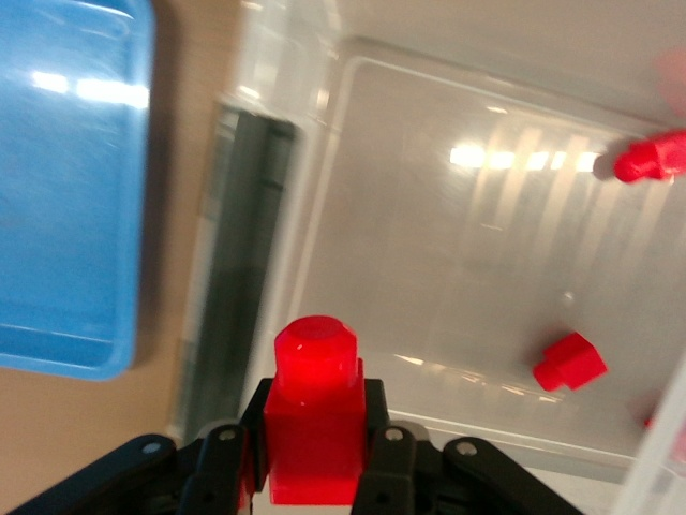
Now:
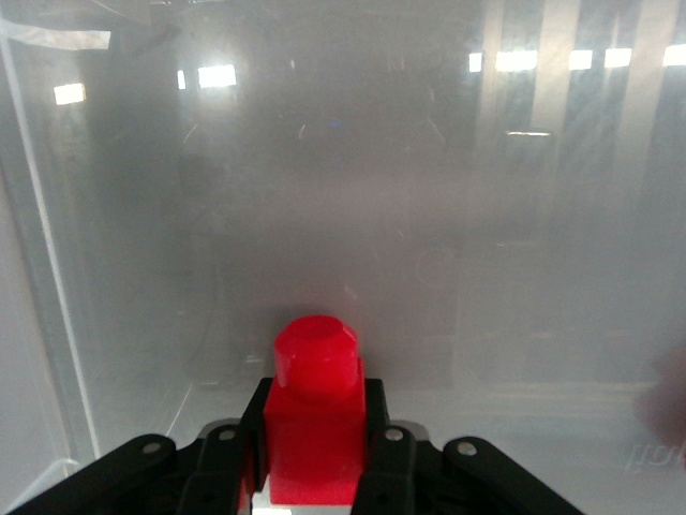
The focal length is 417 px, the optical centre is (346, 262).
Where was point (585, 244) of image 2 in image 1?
[511, 283]
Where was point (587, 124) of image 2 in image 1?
[517, 243]
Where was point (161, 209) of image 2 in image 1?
[365, 241]
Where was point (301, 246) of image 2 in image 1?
[412, 265]
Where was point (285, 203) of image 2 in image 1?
[411, 248]
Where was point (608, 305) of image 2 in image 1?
[516, 308]
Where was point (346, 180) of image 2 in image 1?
[434, 245]
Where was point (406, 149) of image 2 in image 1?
[457, 239]
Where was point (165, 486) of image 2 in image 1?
on the gripper
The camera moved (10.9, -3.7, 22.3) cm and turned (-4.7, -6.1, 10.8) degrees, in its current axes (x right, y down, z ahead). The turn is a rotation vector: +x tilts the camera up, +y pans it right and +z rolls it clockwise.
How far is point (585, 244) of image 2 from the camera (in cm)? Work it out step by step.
In image 1: (511, 283)
Lens distortion: small
With the camera's turn undone = (511, 283) rotated by (4.7, 6.1, -10.8) degrees = (563, 212)
Parallax in y = 212 - 244 = -32 px
Pixels from centre = 212 - 262 = -50 px
Depth = (focal length * move down - pixels from centre * move ahead) / parallax = (417 * (-3.7) - (-50) * 22.3) / (-32) = (-1542.9 - (-1115)) / (-32) = -427.9 / (-32) = 13.4 cm
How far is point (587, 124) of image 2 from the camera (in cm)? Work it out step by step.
In image 1: (517, 243)
Lens distortion: small
With the camera's turn undone = (517, 243) rotated by (4.7, 6.1, -10.8) degrees = (563, 169)
Parallax in y = 169 - 124 = 45 px
Pixels from centre = 169 - 262 = -93 px
Depth = (focal length * move down - pixels from centre * move ahead) / parallax = (417 * (-3.7) - (-93) * 22.3) / 45 = (-1542.9 - (-2073.9)) / 45 = 531 / 45 = 11.8 cm
